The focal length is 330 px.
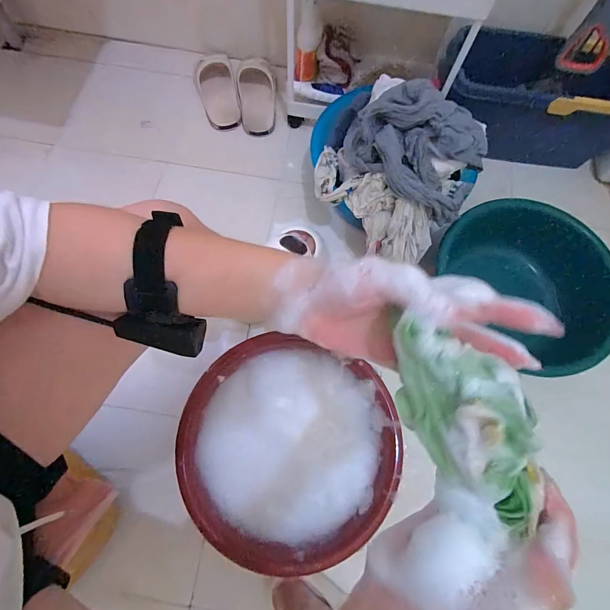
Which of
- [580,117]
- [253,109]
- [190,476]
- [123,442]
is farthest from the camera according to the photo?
[253,109]

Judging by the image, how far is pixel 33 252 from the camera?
0.22 meters

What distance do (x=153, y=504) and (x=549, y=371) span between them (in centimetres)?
77.9

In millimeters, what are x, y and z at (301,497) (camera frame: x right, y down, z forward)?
(-5, 327, 558)

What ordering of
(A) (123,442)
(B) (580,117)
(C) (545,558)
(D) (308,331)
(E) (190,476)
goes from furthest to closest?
(B) (580,117), (A) (123,442), (E) (190,476), (D) (308,331), (C) (545,558)

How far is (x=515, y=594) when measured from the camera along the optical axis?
154 mm

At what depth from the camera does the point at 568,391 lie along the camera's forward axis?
0.91 metres

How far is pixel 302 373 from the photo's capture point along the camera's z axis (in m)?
0.61

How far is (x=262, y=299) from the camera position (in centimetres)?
23.5

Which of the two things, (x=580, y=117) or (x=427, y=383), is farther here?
(x=580, y=117)

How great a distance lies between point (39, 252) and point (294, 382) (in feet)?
1.50

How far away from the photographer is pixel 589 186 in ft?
3.02

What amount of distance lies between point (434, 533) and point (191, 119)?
1.00 m

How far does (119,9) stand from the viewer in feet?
2.92

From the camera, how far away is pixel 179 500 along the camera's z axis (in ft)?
2.03

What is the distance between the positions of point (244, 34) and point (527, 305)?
1112 mm

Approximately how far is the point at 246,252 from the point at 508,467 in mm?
207

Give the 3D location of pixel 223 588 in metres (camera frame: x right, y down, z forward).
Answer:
(-0.142, 0.492, 0.569)

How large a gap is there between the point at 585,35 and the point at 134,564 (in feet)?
4.21

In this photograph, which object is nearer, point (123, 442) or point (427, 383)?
point (427, 383)

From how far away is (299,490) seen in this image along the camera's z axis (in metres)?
0.56

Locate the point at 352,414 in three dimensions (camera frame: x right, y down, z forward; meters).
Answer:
(0.085, 0.195, 0.582)

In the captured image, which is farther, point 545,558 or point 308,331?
point 308,331
